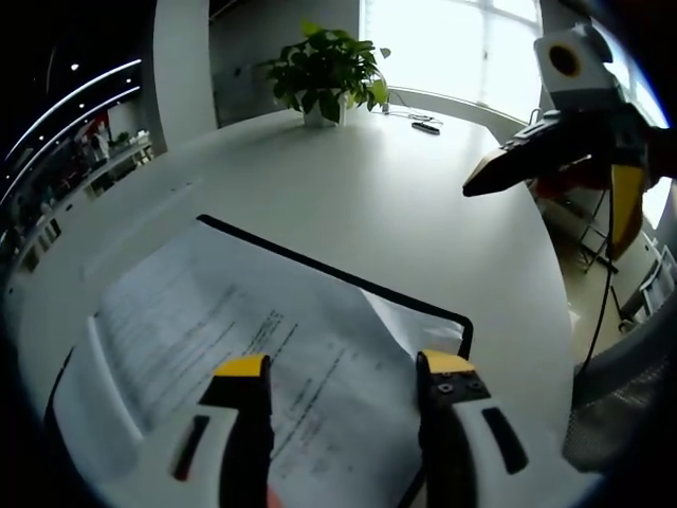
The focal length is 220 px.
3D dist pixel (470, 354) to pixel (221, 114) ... 369.7 centimeters
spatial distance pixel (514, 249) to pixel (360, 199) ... 19.9 centimeters
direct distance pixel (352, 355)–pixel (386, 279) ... 7.2 centimeters
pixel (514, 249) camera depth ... 20.2 centimeters
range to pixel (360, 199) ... 26.6 centimeters
